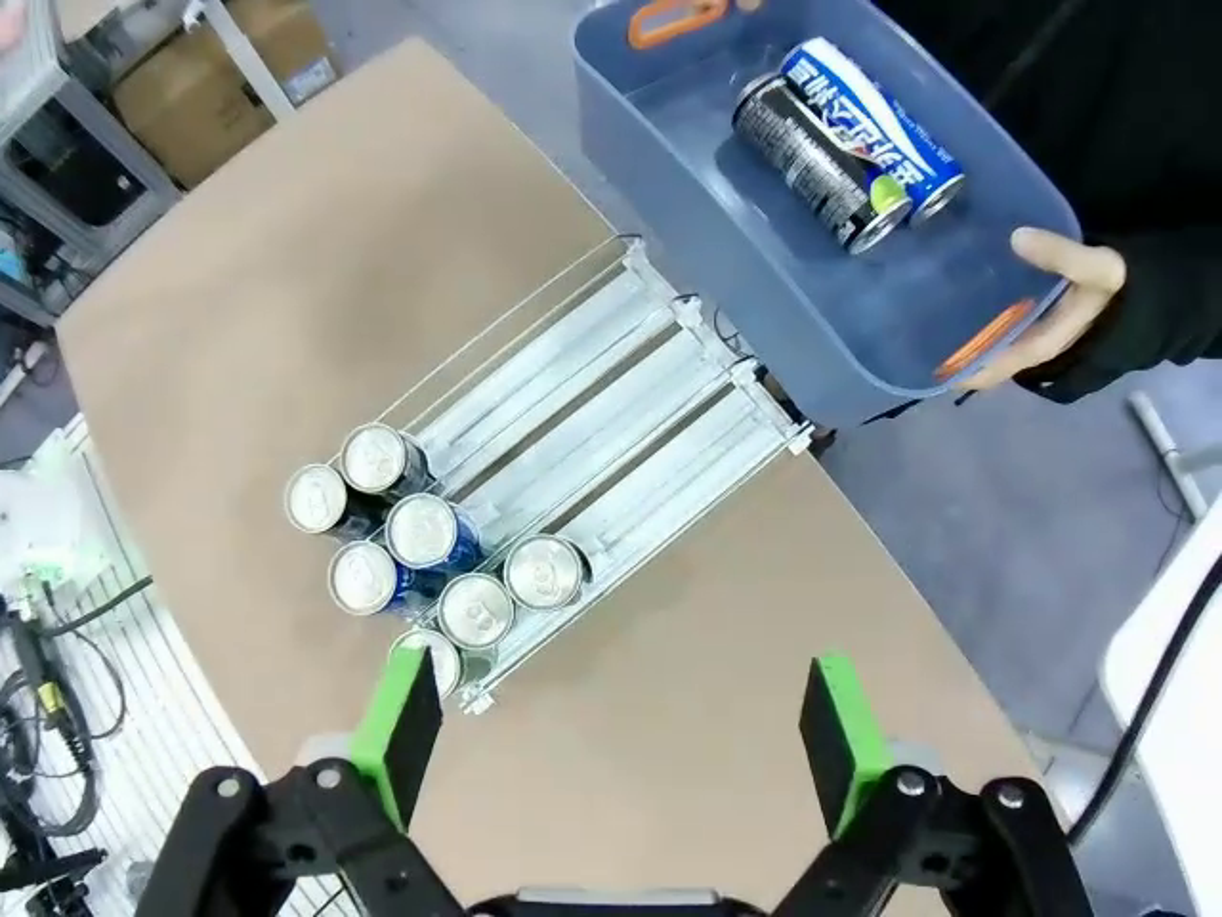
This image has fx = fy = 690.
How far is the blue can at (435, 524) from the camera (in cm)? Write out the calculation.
True size ≈ 5.0 cm
Edge pixels: (435, 495), (435, 568)
Size in the image = 568 - 495 = 73 px
Depth = focal length * true size / size in the image = 690 * 5.0 / 73 = 47.3 cm
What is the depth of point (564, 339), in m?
0.624
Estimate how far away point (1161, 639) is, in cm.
56.3
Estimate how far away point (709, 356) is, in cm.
61.7
